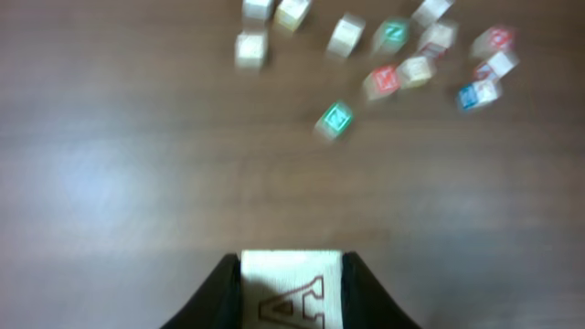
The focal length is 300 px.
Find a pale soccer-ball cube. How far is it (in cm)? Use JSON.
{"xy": [350, 26], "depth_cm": 38.2}
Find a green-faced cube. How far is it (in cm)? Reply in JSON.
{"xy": [332, 124], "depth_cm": 35.8}
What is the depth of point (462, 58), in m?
0.437
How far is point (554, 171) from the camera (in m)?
0.430
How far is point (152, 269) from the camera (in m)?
0.333
